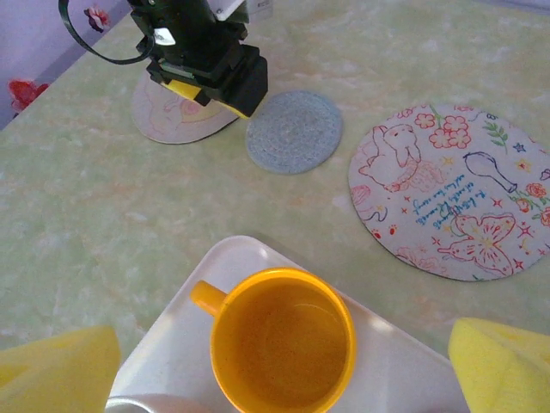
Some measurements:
Of the two, pixel (71, 328) and pixel (232, 394), which one is farther back?
That would be pixel (71, 328).
Estimate the distance from the camera to pixel (339, 206).
Maybe 31.7 centimetres.
Estimate the distance from the camera to pixel (394, 69).
It's 37.4 centimetres away.
